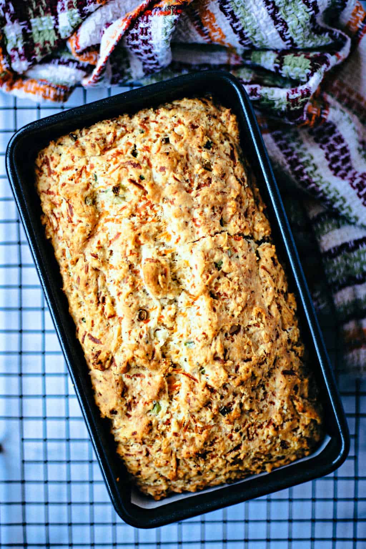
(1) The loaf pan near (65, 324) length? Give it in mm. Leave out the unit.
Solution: 240
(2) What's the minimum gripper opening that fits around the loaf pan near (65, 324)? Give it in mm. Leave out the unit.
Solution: 142
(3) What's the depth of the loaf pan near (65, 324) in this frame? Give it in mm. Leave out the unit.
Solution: 402
